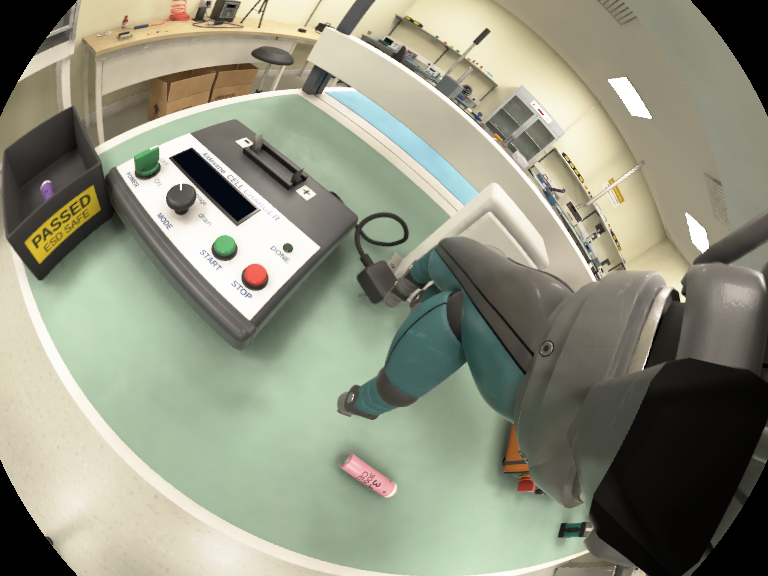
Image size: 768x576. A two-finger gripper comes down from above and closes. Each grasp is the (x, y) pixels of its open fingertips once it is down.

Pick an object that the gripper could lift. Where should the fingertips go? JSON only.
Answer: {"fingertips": [[201, 247], [247, 251]]}

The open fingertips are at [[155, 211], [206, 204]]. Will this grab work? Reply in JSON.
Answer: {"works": true}

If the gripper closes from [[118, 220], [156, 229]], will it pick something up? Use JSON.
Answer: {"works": false, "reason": "misses"}

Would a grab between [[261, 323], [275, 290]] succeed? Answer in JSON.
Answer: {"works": false, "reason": "misses"}

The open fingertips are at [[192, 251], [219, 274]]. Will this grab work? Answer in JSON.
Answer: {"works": false, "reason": "misses"}

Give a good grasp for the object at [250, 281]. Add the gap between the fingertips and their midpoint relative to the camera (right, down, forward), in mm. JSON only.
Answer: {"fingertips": [[232, 271], [277, 285]], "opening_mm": 39, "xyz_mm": [-101, -8, 181]}

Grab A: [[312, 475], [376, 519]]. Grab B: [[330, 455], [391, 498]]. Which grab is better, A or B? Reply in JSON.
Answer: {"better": "B", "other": "misses"}

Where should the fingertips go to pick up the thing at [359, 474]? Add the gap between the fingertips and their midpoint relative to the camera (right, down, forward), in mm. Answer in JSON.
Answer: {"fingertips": [[354, 491], [376, 460]], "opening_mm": 40, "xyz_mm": [-18, 181, 197]}

